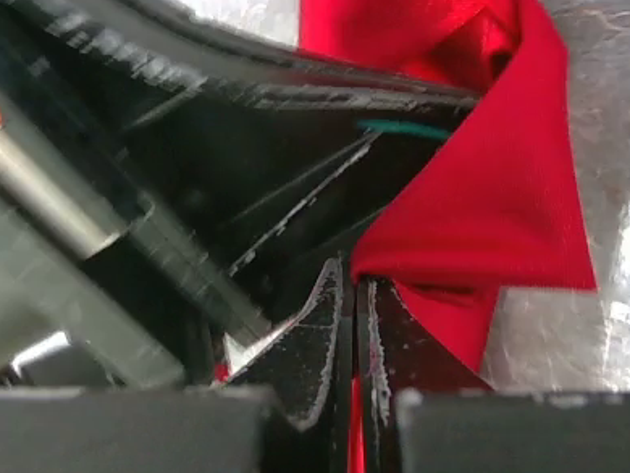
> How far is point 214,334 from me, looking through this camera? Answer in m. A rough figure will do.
~0.15 m
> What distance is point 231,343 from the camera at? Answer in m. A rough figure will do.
~0.15 m
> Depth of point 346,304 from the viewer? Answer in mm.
~115 mm
